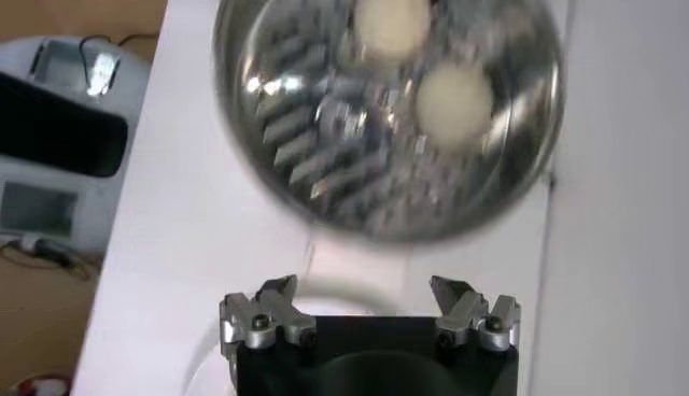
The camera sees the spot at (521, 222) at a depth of 516 millimetres.
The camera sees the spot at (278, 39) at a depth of 335 millimetres.
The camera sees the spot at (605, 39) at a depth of 534 millimetres.
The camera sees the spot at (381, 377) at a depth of 124 millimetres.
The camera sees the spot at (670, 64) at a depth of 537 millimetres.
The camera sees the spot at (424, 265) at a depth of 490 millimetres.
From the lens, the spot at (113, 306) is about 433 millimetres away.
